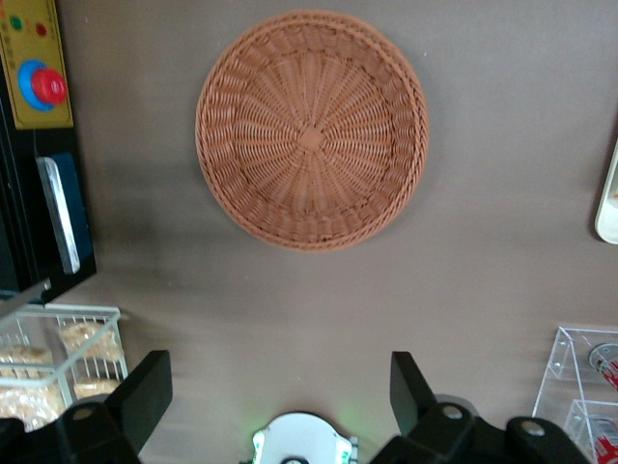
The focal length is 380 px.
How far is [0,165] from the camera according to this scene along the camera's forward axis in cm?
43.0

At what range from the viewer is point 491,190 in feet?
1.70

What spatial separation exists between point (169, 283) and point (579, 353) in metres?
0.68

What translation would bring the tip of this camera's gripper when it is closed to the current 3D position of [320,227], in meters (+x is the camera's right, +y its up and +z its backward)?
(0.024, 0.066, -0.368)

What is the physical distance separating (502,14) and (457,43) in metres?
0.06

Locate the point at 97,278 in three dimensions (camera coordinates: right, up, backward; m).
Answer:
(-0.367, -0.071, -0.638)

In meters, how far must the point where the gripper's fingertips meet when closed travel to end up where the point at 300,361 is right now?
0.52

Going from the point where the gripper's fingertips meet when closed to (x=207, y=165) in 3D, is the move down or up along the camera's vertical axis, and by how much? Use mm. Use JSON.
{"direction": "up", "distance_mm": 146}

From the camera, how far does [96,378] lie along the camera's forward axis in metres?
0.69

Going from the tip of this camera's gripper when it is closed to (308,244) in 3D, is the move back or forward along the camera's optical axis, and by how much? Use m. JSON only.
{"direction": "forward", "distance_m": 0.352}

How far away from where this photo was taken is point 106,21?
19.38 inches

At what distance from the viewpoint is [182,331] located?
660 millimetres

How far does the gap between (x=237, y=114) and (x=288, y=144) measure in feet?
0.26

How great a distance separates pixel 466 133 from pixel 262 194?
0.955 feet

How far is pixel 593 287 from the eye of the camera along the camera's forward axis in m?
0.55

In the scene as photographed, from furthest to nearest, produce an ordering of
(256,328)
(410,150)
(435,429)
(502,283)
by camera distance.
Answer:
(256,328), (502,283), (410,150), (435,429)

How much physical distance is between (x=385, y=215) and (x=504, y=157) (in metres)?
0.18

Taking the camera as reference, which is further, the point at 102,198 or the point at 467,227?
the point at 102,198

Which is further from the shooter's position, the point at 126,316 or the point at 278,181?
the point at 126,316

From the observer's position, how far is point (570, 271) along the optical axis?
548 mm

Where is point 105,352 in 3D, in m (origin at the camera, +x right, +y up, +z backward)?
(-0.367, -0.205, -0.664)

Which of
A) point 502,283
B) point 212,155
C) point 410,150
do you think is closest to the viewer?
point 410,150

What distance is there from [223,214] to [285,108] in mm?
184

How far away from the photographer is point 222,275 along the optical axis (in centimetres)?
61.0

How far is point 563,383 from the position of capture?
615mm

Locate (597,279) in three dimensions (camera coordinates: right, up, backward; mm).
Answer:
(421, -63, -549)

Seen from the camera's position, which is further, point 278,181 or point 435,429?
point 278,181
